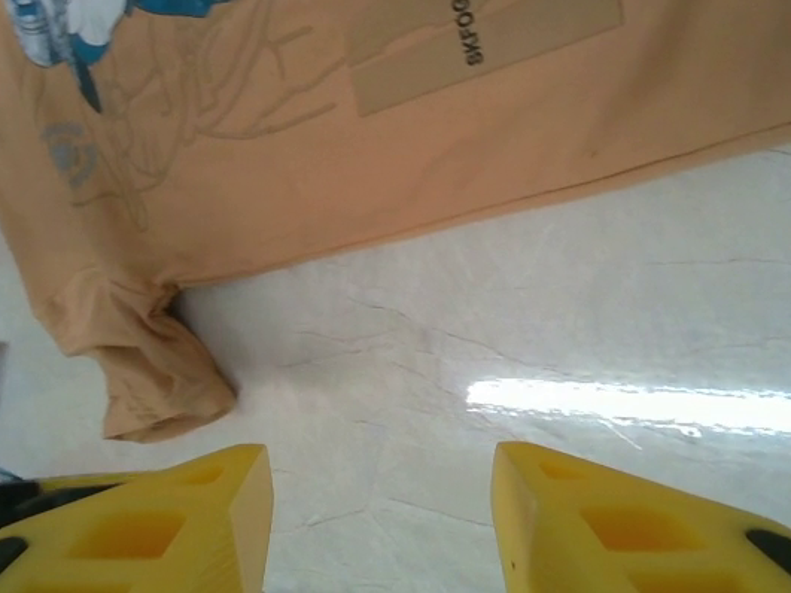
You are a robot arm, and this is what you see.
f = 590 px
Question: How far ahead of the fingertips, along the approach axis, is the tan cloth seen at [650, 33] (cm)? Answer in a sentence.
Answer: Depth-wise, along the approach, the tan cloth lies in front of the fingers by 10.0cm.

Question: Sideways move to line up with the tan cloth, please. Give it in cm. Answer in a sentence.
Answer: Seen from the wrist camera, the tan cloth is offset from the fingertips by 7.4cm right.

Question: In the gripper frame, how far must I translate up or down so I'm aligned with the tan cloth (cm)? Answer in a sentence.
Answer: In the eye-in-hand camera, the up/down gap between the gripper's aim and the tan cloth is 5.6cm up.

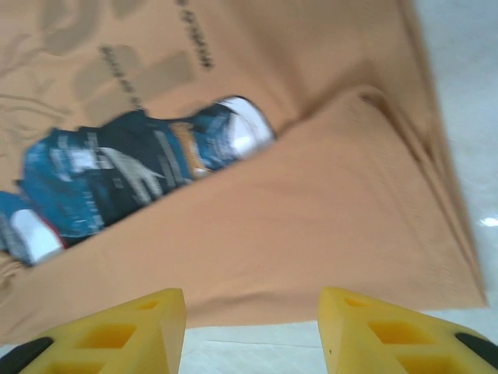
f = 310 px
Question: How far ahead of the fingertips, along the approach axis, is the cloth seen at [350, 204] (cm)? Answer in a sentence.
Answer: Depth-wise, along the approach, the cloth seen at [350, 204] lies in front of the fingers by 7.8cm.

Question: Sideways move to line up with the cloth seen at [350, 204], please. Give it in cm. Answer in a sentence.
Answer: Seen from the wrist camera, the cloth seen at [350, 204] is offset from the fingertips by 5.6cm right.

